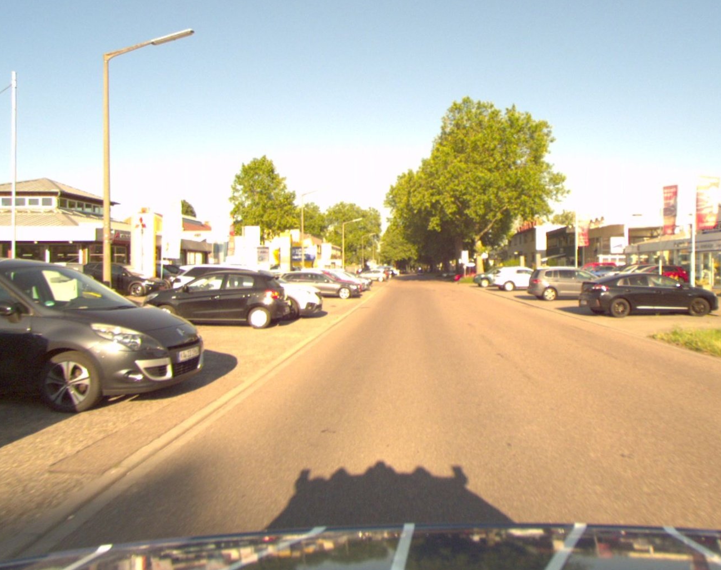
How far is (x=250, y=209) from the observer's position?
197 feet

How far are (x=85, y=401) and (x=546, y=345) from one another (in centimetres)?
759

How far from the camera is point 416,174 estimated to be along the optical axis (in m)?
48.9

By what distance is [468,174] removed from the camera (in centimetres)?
4517

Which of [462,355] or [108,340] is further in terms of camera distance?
[462,355]

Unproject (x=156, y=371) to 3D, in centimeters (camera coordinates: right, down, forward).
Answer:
(-220, 94, 587)

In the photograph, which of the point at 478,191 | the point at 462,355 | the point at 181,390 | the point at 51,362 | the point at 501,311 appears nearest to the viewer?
the point at 51,362

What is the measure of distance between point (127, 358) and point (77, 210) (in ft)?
121

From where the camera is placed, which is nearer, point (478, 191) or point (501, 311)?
point (501, 311)

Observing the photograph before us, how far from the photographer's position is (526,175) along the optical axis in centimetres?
4402

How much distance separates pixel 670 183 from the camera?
92.2 ft

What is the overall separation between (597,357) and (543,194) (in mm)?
42176

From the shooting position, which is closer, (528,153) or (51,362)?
(51,362)

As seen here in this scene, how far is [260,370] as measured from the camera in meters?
8.88

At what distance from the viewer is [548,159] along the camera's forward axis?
46.8 metres

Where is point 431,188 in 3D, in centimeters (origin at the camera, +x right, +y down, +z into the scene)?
(756, -981, 5082)

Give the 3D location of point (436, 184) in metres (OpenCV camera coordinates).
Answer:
(7.76, -9.93, 49.01)

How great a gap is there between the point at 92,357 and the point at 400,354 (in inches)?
211

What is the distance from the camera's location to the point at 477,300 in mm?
22367

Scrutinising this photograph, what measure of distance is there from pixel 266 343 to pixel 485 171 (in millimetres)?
38917

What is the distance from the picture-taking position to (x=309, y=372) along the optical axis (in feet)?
28.5

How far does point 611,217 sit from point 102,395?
4789cm

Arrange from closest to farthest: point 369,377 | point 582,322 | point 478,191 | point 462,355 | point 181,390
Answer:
1. point 181,390
2. point 369,377
3. point 462,355
4. point 582,322
5. point 478,191
